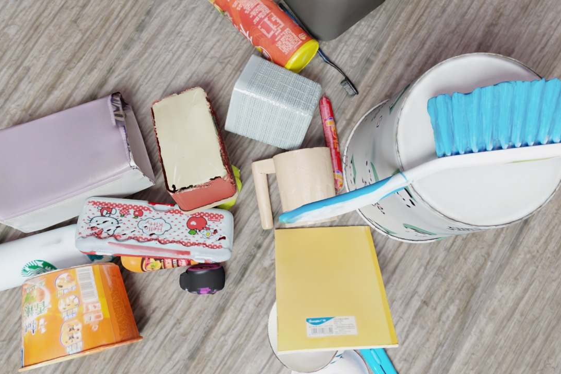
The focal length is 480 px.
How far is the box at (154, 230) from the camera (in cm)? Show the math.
Opposite edges: (77, 224), (233, 236)
Actual span ≈ 20.9 cm
Apparent span = sqrt((233 - 77)^2 + (236 - 224)^2) = 156 px
Distance from the camera = focal length * actual span / apparent span = 480 * 20.9 / 156 = 64.3 cm
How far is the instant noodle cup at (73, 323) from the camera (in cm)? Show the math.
Opposite edges: (19, 369), (142, 337)
Actual span ≈ 17.0 cm
Apparent span = sqrt((142 - 19)^2 + (369 - 337)^2) = 127 px
Distance from the camera = focal length * actual span / apparent span = 480 * 17.0 / 127 = 64.3 cm
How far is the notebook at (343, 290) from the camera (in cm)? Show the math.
Opposite edges: (335, 226), (335, 350)
Actual span ≈ 16.6 cm
Apparent span = 350 - 226 = 124 px
Distance from the camera = focal length * actual span / apparent span = 480 * 16.6 / 124 = 64.3 cm
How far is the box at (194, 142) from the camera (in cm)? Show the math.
Opposite edges: (173, 94), (209, 208)
Actual span ≈ 16.4 cm
Apparent span = sqrt((209 - 173)^2 + (208 - 94)^2) = 120 px
Distance from the camera = focal length * actual span / apparent span = 480 * 16.4 / 120 = 65.6 cm
